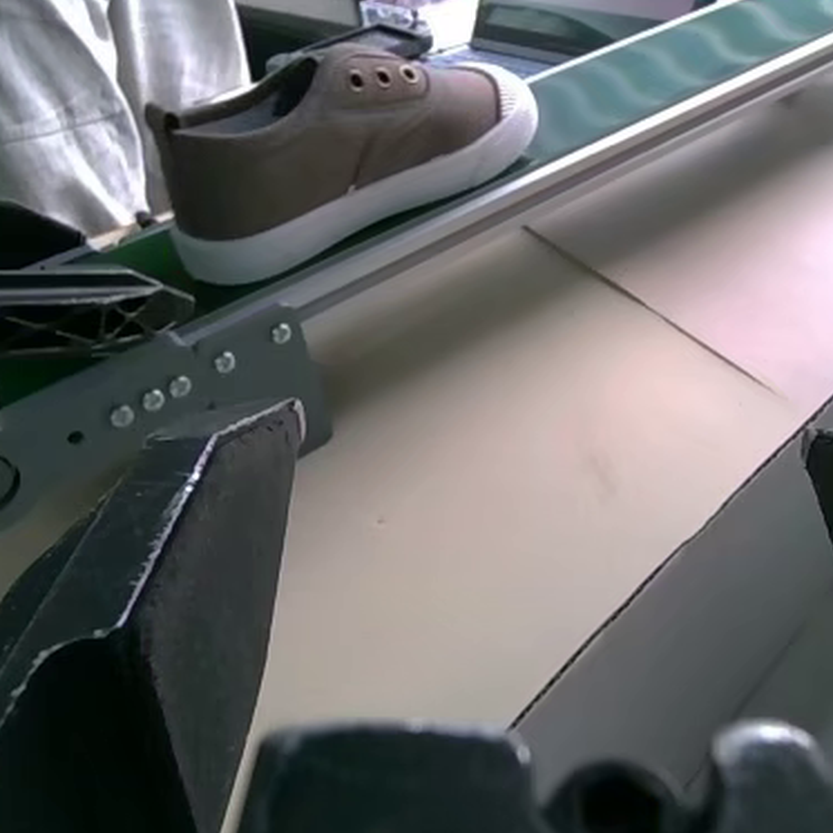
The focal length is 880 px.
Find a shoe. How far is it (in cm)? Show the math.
Position in the image: (356, 137)
Edges: (316, 55), (372, 224)
Size in pixels = √((372 − 316)² + (224 − 55)²) = 178 px
Real size ≈ 6.1 cm
Distance from the camera = focal length × real size ÷ size in pixels = 880 × 6.1 ÷ 178 = 30.2 cm
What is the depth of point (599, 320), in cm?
41.0
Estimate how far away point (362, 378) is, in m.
0.389
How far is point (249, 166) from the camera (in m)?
0.283
